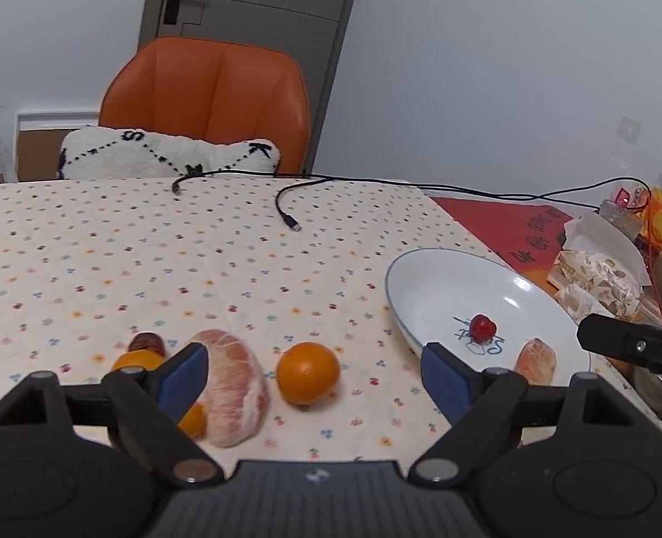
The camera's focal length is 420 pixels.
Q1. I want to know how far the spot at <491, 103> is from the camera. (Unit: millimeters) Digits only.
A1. 1057

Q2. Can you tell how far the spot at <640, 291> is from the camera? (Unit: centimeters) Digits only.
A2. 42.8

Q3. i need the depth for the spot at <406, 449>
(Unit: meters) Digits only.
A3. 0.249

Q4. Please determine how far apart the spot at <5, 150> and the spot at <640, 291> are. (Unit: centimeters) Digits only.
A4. 182.9

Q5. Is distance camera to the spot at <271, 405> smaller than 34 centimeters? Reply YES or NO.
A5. YES

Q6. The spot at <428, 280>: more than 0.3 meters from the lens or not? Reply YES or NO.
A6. YES

